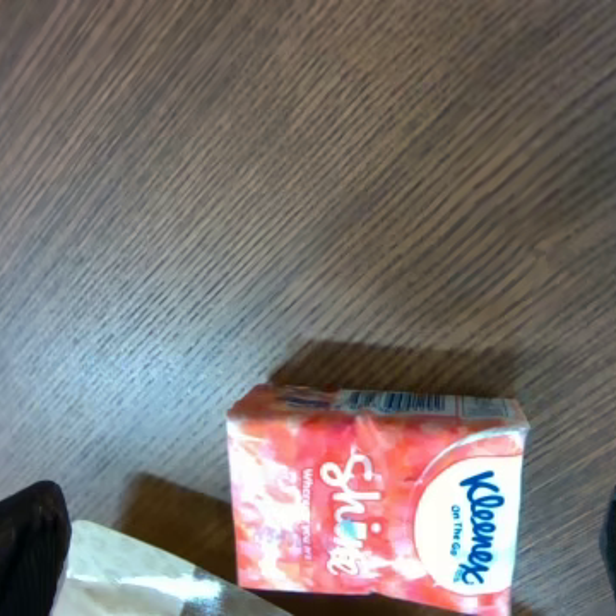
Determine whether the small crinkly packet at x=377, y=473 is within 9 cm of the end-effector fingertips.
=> yes
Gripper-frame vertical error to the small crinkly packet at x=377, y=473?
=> down by 2.0 cm
